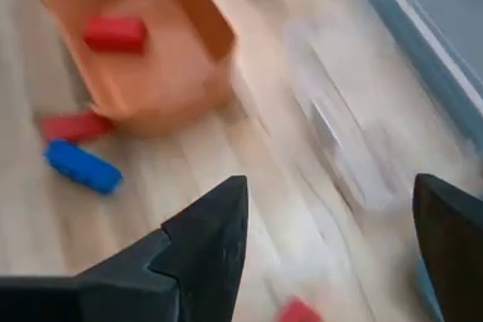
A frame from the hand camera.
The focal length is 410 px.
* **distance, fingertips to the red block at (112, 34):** 39.0 cm
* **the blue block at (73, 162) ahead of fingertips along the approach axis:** 23.5 cm
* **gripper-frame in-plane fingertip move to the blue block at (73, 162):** left by 20.4 cm, down by 10.5 cm
